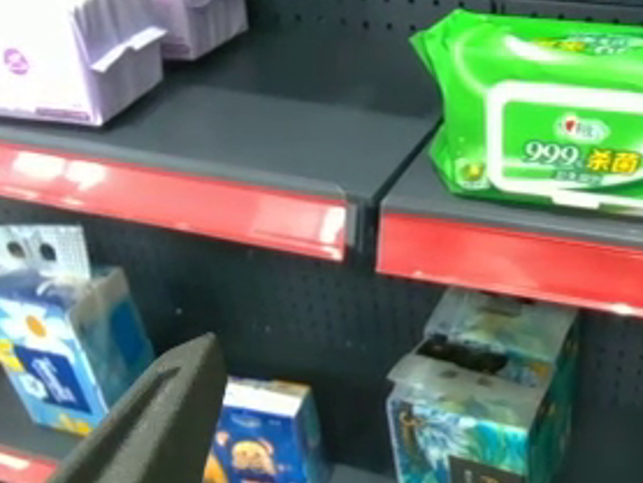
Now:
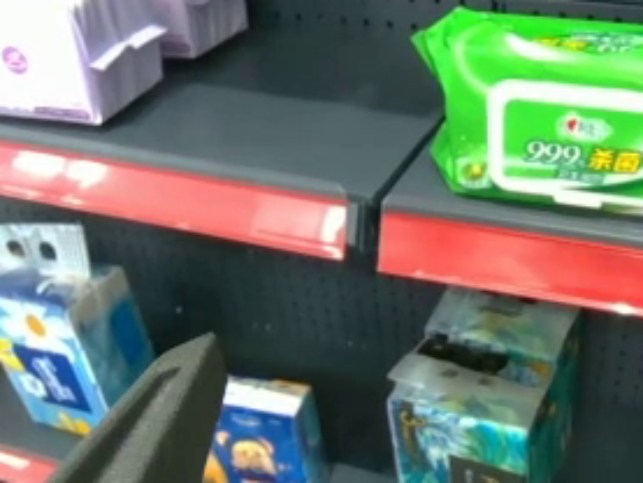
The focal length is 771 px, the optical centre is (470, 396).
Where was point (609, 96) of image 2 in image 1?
[606, 97]
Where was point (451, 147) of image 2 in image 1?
[450, 148]
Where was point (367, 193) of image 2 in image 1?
[366, 194]
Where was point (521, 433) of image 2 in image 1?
[520, 433]
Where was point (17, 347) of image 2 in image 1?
[17, 347]
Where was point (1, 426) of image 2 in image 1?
[1, 427]
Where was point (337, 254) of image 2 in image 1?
[336, 254]
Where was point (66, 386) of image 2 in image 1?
[66, 387]
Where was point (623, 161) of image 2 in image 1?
[621, 162]
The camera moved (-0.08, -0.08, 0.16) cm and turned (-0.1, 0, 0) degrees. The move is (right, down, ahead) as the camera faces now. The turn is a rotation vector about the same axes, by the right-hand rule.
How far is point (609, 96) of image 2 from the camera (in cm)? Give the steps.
Same point in image 1: (606, 97)
Lens distortion: small
Corrected for the turn = (606, 97) rotated by (0.1, 0, 0) degrees = (606, 95)
Shift in x = 606 - 609 = -3 px, too small to triangulate
Depth by eye: about 42.3 cm
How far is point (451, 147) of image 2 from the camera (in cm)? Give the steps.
Same point in image 1: (450, 148)
Lens distortion: small
Corrected for the turn = (450, 148) rotated by (0.1, 0, 0) degrees = (450, 147)
Shift in x = 450 - 451 = -1 px, too small to triangulate
Depth by eye: about 47.9 cm
